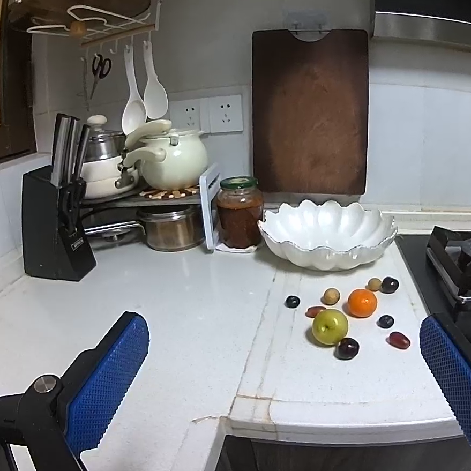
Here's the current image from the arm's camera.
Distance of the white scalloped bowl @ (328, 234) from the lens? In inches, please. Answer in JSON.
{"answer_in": 30}
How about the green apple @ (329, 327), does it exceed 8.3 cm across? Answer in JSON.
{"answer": false}
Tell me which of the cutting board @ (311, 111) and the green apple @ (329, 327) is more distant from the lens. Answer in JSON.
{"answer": "cutting board"}
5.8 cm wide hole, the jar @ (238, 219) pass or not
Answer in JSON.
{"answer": false}
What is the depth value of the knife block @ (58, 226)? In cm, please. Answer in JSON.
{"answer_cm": 53}
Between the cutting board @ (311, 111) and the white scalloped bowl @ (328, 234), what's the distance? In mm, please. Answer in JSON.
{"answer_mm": 286}
